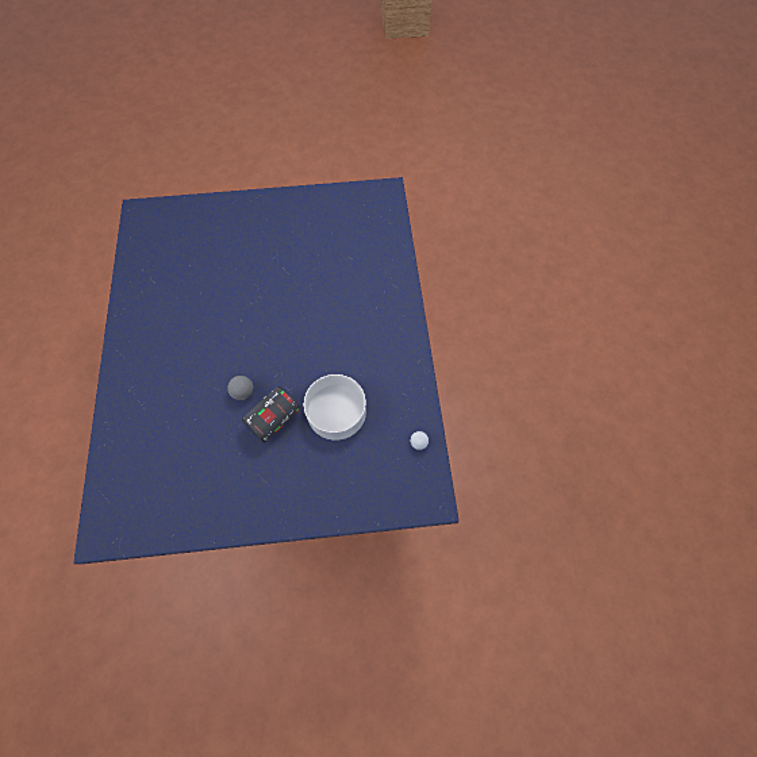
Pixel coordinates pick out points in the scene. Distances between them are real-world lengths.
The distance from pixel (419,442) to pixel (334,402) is 0.222 m.
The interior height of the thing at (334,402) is 0.055 m.
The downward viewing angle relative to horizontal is 67 deg.
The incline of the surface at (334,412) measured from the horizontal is 0 deg.
